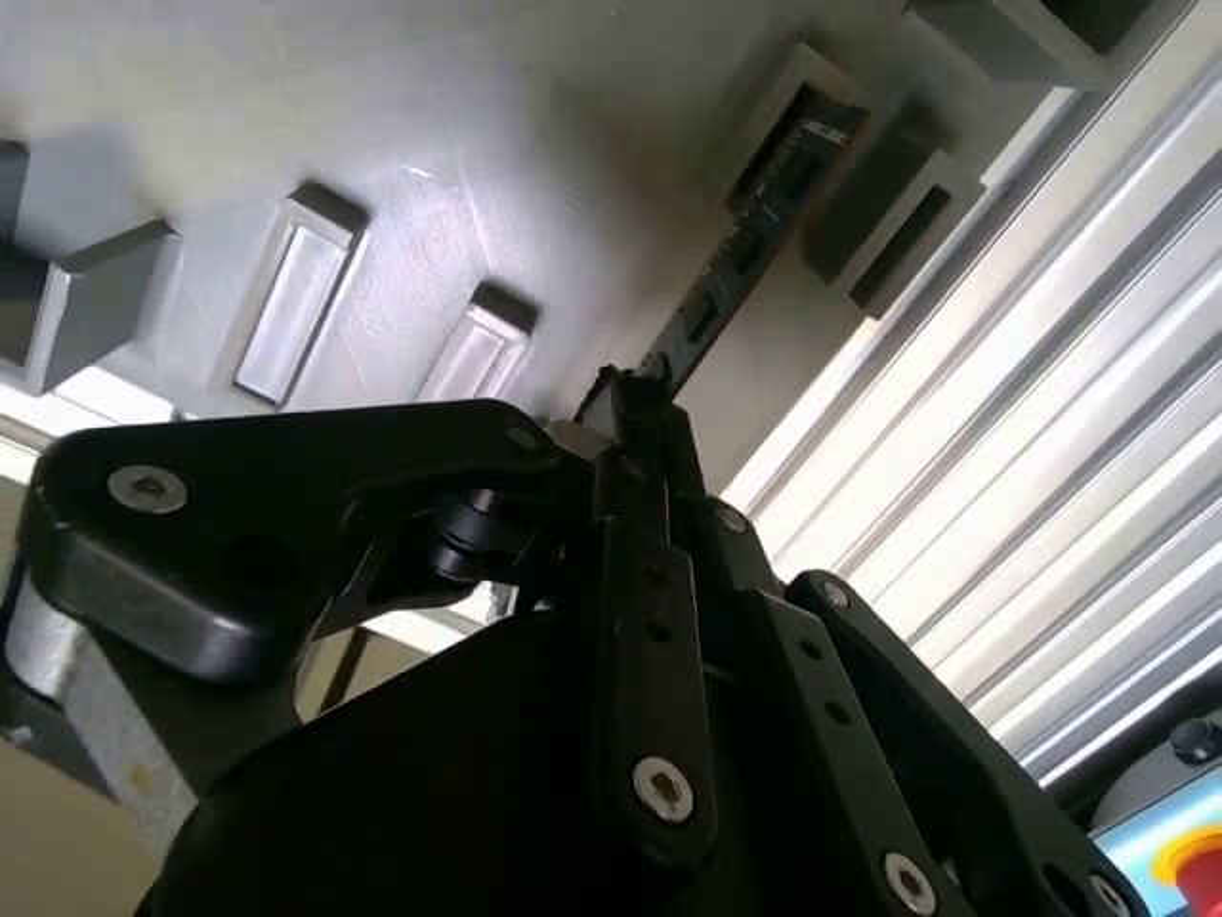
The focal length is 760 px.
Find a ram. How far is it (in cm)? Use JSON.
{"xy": [764, 191], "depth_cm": 15.4}
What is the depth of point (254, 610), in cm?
6.6
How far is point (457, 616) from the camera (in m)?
0.26
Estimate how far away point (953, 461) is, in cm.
22.6
